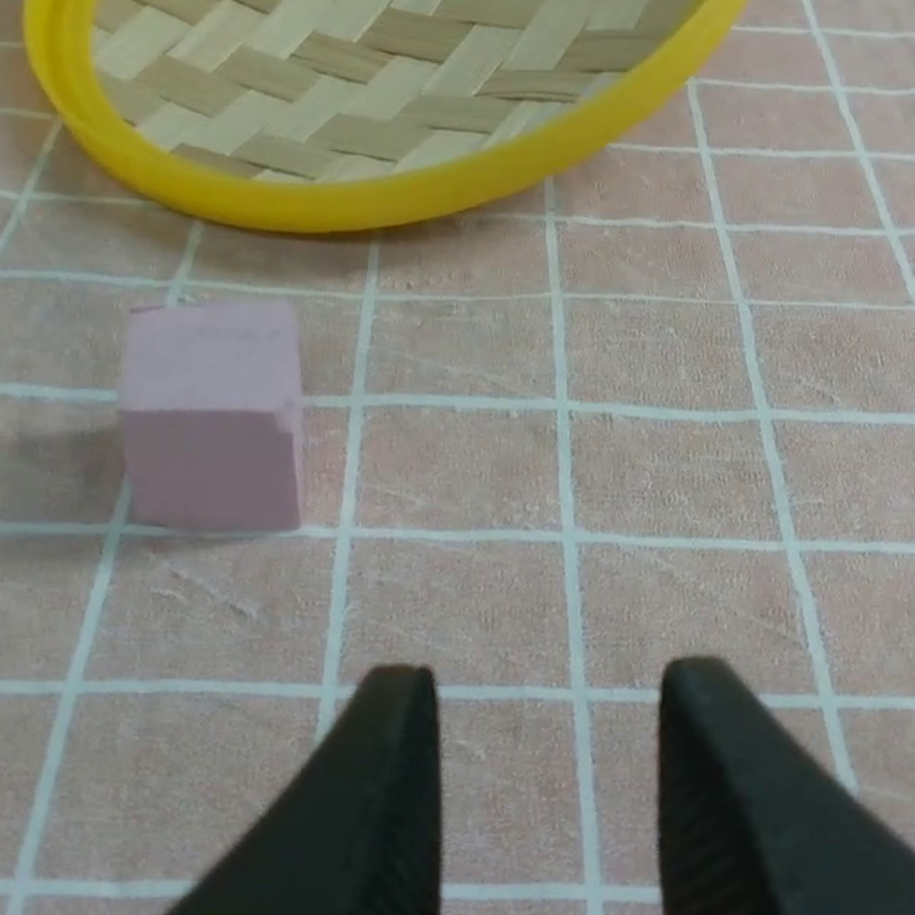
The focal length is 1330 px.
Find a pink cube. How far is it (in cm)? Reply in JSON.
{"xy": [213, 354], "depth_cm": 27.2}
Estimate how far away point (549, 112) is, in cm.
35.5
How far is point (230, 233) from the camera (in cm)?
35.8
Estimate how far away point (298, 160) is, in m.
0.37
